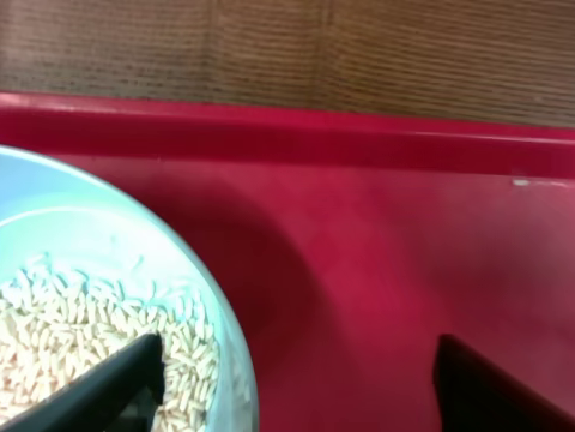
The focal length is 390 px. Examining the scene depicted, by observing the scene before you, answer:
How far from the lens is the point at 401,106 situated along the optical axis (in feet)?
0.43

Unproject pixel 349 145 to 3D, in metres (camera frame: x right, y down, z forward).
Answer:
(0.020, -0.022, 0.123)

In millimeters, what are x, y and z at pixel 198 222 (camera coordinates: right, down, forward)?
(-29, 2, 129)

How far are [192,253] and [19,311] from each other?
2.99 inches

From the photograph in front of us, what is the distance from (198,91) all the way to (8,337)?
9.5 cm

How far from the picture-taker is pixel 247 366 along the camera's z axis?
85 mm

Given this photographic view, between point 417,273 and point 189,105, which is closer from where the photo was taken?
point 189,105

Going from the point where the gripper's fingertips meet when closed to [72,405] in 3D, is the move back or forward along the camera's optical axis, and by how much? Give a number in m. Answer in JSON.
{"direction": "back", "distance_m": 0.033}

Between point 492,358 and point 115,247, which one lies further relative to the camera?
point 492,358

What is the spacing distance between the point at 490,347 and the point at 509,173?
6.4 centimetres

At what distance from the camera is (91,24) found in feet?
0.40

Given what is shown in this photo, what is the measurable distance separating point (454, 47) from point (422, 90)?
1.8cm

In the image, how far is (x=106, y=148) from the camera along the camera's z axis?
0.400 ft

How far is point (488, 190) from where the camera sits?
0.13m

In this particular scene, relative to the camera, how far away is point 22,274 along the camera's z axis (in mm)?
121

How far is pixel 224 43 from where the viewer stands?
12.5cm

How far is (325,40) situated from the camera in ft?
0.42

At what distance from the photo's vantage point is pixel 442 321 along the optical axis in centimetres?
13.8

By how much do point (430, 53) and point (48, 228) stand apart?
13.5 centimetres

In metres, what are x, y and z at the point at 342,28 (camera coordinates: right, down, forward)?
(0.018, -0.062, 0.127)

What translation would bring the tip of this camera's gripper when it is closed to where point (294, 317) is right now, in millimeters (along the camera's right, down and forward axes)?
(0, 1, 39)

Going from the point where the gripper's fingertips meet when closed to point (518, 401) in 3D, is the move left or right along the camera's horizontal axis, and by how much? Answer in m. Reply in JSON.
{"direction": "right", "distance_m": 0.035}

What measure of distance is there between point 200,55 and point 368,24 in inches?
2.20

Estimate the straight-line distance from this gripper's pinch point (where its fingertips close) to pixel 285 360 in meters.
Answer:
0.04
